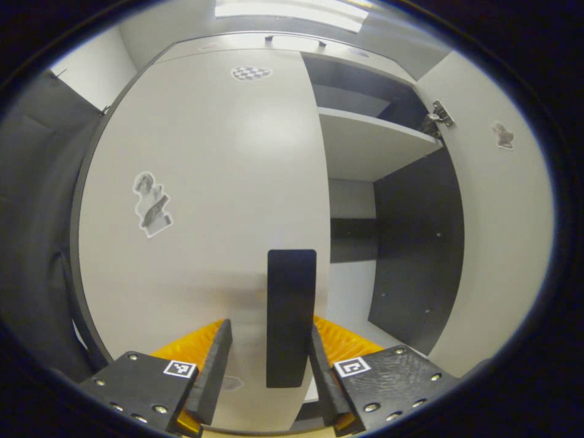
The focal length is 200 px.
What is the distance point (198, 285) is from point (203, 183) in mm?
107

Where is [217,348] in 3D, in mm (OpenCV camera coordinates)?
(-44, 95, 92)

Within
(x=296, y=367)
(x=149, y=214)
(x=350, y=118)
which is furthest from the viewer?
(x=350, y=118)

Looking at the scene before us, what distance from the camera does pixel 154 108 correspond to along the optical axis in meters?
0.160

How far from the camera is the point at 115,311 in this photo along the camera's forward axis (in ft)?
0.445

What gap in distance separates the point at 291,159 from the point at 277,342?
0.566ft

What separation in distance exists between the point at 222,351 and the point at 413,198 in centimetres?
40.7

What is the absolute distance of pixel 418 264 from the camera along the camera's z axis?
0.320 meters

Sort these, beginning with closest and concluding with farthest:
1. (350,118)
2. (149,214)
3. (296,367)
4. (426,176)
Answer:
(296,367), (149,214), (350,118), (426,176)

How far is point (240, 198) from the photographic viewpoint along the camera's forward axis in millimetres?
162

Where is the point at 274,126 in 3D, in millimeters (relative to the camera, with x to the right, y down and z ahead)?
(-15, -103, 171)

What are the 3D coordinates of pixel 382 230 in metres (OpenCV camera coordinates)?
(0.224, 0.030, 0.443)

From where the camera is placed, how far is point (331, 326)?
122mm

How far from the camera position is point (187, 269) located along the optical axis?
152 millimetres

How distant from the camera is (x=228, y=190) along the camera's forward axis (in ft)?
0.531

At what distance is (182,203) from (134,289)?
12.1cm

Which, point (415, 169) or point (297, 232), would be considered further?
point (415, 169)

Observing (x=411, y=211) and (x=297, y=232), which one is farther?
(x=411, y=211)

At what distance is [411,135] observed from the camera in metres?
0.223

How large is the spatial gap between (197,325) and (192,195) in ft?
0.474

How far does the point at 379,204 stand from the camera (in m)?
0.454

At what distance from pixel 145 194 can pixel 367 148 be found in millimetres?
323

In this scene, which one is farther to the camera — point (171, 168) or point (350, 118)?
point (350, 118)
